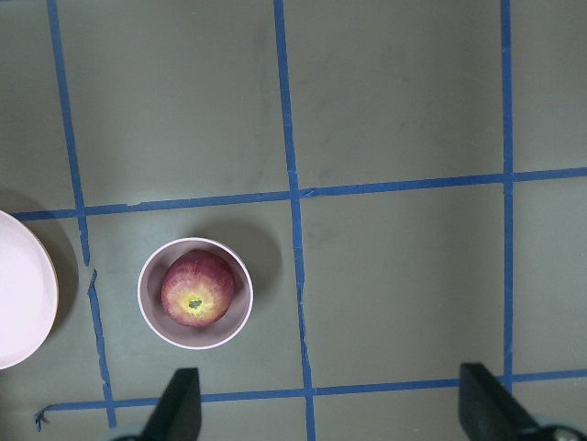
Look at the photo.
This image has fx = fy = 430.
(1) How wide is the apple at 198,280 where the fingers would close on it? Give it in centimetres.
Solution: Around 7.5 cm across.
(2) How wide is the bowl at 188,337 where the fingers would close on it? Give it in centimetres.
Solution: Around 12.0 cm across.
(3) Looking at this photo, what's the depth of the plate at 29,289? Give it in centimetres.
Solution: 49.0 cm, roughly.
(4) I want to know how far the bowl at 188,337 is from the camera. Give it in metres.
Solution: It's roughly 0.462 m from the lens.
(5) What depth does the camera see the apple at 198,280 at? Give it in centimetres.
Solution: About 43.1 cm from the camera.
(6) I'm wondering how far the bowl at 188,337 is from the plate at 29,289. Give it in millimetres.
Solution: roughly 198 mm
